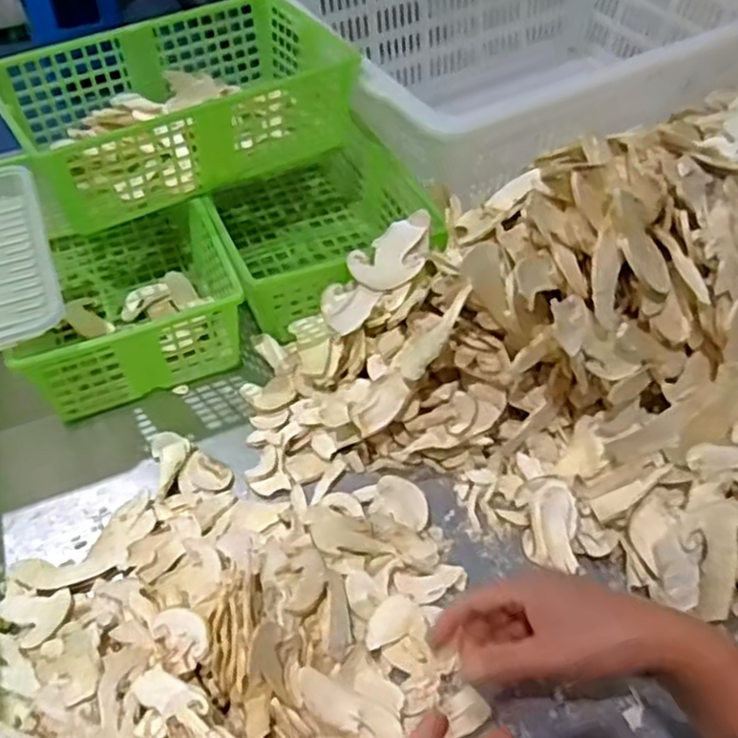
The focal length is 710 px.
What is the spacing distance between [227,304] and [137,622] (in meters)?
0.29

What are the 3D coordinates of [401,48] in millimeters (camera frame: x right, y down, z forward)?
(46, -462, 1049)

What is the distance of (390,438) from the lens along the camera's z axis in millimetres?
652

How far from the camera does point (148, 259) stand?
841mm

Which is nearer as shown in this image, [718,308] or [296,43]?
[718,308]

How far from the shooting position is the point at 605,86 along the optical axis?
107.4cm

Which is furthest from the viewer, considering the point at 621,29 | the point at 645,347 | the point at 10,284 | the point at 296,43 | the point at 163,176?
the point at 621,29

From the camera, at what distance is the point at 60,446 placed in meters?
0.69

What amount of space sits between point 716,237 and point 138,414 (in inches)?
20.66

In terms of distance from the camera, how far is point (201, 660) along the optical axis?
1.575ft

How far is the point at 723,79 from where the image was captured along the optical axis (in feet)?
3.26

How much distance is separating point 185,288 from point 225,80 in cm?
28.8

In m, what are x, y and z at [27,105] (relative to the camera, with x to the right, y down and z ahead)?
(-0.376, -0.290, 0.775)

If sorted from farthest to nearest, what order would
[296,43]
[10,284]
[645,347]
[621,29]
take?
[621,29] → [296,43] → [10,284] → [645,347]

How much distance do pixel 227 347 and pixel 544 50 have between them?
2.503 feet

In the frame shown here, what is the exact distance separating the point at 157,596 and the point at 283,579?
0.307 feet

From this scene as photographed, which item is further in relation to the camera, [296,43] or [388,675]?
[296,43]

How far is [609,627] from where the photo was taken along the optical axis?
1.405ft

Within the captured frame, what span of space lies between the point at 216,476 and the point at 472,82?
0.80m

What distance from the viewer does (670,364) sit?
0.58m

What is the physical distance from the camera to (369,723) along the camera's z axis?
18.55 inches

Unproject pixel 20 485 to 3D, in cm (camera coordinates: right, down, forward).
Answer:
(-34.2, 11.4, 67.8)

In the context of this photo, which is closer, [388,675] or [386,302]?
[388,675]
